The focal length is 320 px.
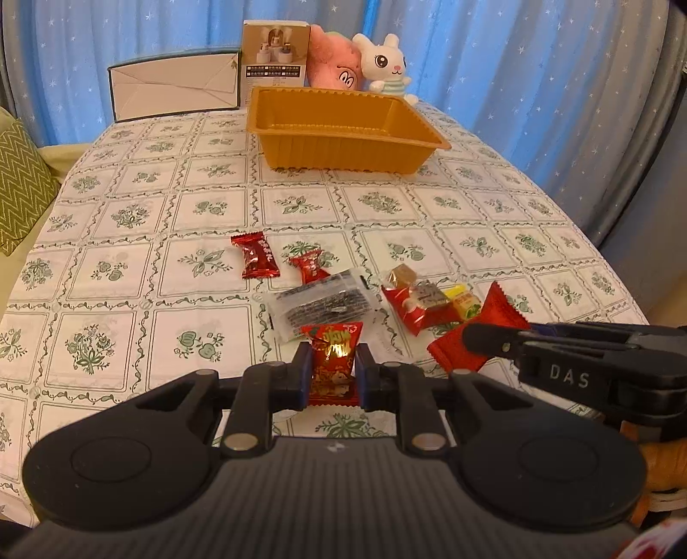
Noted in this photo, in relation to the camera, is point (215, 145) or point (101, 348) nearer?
point (101, 348)

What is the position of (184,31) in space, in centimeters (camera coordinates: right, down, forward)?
(-44.4, -70.6, 66.5)

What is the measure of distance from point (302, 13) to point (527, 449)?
0.980m

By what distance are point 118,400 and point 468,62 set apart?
43.21 inches

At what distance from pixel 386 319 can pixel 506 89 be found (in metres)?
0.951

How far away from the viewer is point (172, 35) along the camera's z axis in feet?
2.184

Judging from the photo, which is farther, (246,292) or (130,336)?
(246,292)

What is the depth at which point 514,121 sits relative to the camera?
2.768ft

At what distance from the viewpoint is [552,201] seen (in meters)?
0.493

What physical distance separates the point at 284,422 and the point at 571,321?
32.3cm

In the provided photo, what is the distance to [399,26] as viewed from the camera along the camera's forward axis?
664 millimetres

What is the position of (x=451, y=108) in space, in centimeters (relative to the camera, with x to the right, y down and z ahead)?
(37.4, -52.7, 89.3)

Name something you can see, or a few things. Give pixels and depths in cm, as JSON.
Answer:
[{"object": "white envelope box", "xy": [176, 88], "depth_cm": 49.7}, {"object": "printed box", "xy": [274, 59], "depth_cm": 53.1}, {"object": "white rabbit plush", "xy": [384, 64], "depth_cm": 56.5}, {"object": "brown sweet", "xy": [412, 301], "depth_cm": 24.8}, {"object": "pink plush", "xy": [334, 64], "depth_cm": 57.9}, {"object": "empty orange tray", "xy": [344, 124], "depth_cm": 53.6}]

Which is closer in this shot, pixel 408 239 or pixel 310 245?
pixel 310 245

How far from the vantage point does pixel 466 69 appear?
31.04 inches

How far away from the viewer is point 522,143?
94.7 centimetres

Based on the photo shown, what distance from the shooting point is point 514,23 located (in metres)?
0.639

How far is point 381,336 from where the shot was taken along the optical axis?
0.255 m
